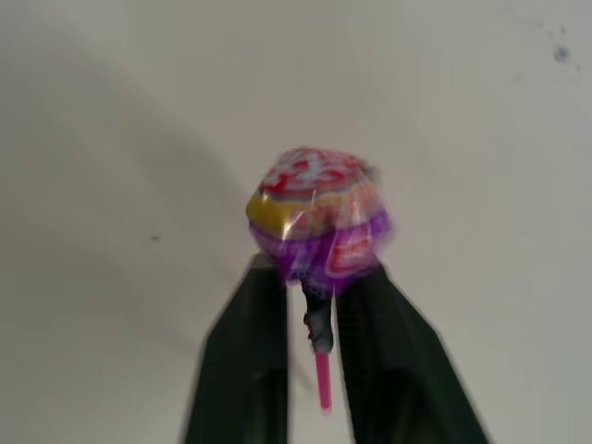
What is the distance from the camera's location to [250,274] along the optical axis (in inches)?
3.10

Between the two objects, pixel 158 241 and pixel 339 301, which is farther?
pixel 158 241

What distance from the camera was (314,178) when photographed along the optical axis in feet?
0.238

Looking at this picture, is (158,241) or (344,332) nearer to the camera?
(344,332)

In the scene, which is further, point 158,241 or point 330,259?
point 158,241

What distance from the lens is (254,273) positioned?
7.9 centimetres

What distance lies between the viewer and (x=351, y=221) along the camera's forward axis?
0.070 m

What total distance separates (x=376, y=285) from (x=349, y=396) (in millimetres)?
24

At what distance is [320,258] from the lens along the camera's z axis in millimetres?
71

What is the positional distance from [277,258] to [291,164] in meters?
0.020

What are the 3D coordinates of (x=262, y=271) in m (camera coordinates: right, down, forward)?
(-0.006, 0.011, 0.079)

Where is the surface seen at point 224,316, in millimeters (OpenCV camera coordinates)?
(-12, 18, 68)

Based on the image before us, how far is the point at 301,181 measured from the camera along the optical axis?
0.238 ft

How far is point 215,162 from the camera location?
0.418 feet

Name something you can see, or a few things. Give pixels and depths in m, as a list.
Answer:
- purple lollipop [319, 227]: 0.070 m

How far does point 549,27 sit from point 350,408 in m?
0.224

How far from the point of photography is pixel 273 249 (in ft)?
0.239
